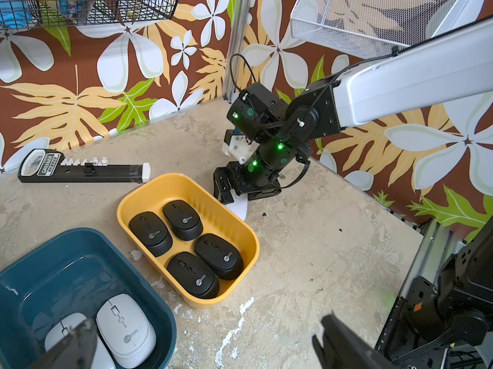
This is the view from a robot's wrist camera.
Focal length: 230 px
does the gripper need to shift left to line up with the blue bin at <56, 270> Yes.
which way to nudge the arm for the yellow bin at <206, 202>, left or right Left.
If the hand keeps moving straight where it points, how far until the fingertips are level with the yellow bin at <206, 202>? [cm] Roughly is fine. Around 36 cm.
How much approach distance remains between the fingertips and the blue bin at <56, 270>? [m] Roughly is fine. Around 0.23 m.
